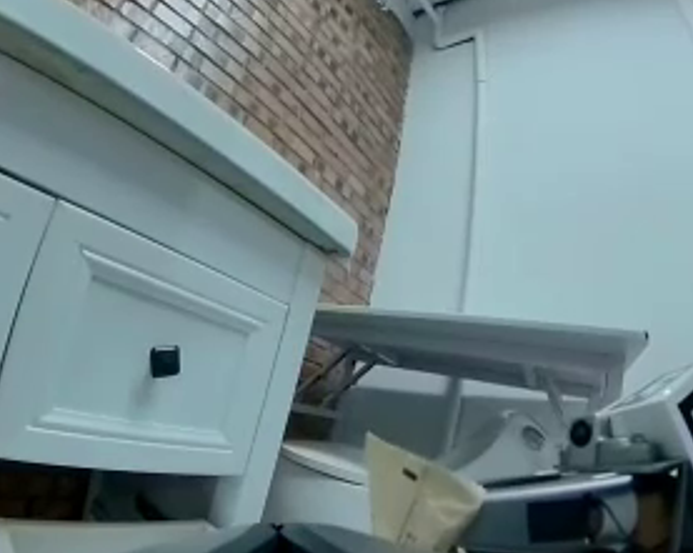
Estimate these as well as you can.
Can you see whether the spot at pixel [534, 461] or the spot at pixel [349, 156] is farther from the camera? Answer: spot at pixel [349, 156]
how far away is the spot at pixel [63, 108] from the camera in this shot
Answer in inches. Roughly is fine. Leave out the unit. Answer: 10
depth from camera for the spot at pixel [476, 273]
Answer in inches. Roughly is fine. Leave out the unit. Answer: 52
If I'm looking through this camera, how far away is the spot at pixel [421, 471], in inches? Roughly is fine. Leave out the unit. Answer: 6
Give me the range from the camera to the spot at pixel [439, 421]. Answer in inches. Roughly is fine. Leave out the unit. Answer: 46
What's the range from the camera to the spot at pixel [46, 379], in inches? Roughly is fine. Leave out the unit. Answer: 9
